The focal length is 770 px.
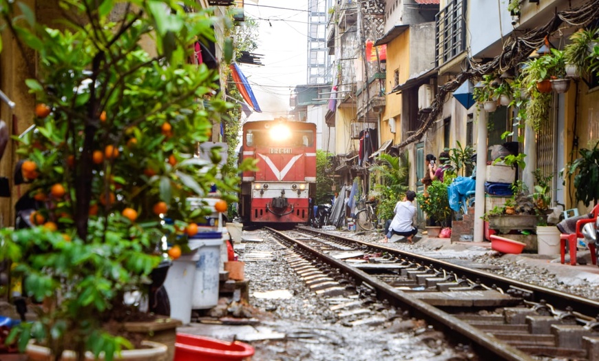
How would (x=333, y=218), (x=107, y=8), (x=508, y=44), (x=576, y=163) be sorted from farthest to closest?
(x=333, y=218)
(x=508, y=44)
(x=576, y=163)
(x=107, y=8)

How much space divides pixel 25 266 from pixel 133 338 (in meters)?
0.69

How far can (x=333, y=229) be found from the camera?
1314 inches

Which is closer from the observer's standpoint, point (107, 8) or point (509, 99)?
point (107, 8)

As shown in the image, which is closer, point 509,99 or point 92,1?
point 92,1

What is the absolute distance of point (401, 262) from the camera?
11086mm

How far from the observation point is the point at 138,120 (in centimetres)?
295

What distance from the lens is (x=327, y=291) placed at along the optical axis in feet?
26.0

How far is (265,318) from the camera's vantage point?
6.07 metres

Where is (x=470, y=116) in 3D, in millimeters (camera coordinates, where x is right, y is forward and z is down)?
(4352, 19500, -1620)

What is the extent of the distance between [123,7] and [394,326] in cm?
390

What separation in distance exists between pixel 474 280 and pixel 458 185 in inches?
315

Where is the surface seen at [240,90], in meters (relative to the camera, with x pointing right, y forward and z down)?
(-2.36, 30.73, -3.60)

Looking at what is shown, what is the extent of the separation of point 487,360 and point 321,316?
7.66 ft

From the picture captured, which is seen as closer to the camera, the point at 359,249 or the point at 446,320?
the point at 446,320

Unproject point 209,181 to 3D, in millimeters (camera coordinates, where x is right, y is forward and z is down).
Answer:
(-395, 3369, 5)

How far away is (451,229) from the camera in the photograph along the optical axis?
16281mm

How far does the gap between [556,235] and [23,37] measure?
399 inches

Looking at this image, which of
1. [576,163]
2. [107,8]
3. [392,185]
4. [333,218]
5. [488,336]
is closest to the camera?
[107,8]

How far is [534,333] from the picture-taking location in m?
5.32

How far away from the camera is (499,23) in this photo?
1576 centimetres

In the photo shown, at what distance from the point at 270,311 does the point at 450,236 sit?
10283mm

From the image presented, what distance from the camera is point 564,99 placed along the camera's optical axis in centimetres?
1391
